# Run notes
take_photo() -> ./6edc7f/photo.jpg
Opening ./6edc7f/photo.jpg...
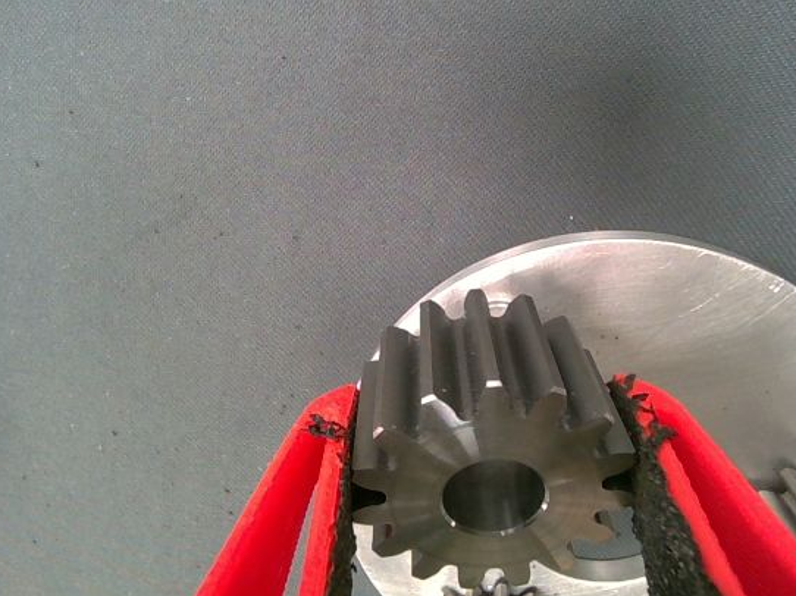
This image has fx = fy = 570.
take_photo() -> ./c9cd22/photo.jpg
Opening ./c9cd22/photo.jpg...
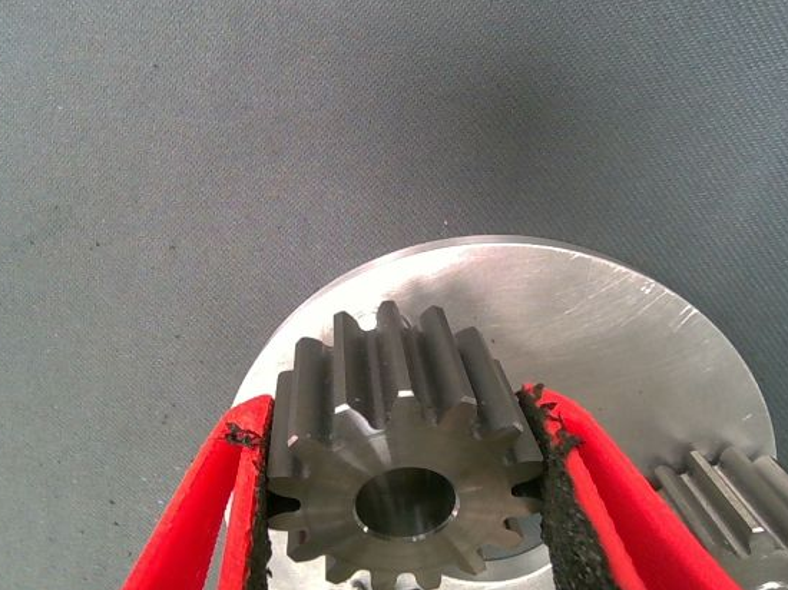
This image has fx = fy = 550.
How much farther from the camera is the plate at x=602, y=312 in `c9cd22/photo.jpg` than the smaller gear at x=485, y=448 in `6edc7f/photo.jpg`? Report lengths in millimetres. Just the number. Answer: 47
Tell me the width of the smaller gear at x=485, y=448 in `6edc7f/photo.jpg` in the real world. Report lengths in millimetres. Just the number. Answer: 40
